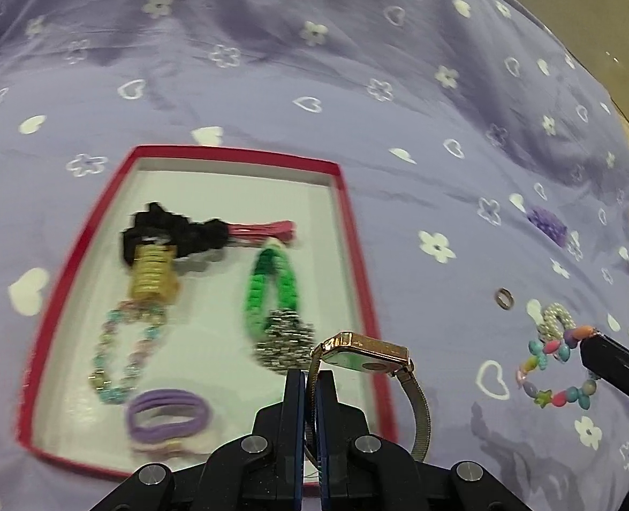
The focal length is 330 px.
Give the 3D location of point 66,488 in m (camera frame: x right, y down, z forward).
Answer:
(-0.130, 0.116, 0.101)

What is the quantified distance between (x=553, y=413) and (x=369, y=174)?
1.040ft

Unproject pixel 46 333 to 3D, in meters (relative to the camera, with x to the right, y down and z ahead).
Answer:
(-0.165, 0.042, 0.149)

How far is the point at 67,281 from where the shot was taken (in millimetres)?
179

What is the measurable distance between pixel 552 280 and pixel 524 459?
0.276m

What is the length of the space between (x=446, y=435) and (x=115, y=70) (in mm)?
556

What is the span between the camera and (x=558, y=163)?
1.771 ft

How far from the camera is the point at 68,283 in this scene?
0.591 ft

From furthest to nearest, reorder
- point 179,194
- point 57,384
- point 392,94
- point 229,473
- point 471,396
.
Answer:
1. point 392,94
2. point 179,194
3. point 471,396
4. point 57,384
5. point 229,473

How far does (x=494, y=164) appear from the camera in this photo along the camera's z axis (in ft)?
1.662

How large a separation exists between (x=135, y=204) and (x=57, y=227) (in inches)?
2.99

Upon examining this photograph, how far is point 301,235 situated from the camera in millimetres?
284

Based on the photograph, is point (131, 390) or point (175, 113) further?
point (175, 113)

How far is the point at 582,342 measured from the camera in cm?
13.4

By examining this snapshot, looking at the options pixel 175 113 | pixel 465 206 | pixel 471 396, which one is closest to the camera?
pixel 471 396

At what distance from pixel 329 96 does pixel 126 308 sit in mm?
388

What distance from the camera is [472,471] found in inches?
2.31

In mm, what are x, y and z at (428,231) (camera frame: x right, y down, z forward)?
(121, -27, 337)

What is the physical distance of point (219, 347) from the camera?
19.8cm

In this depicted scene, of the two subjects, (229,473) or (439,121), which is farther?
(439,121)

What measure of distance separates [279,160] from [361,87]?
0.818 feet

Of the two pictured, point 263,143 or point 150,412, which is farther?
point 263,143

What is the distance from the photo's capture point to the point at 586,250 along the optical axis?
1.841 ft
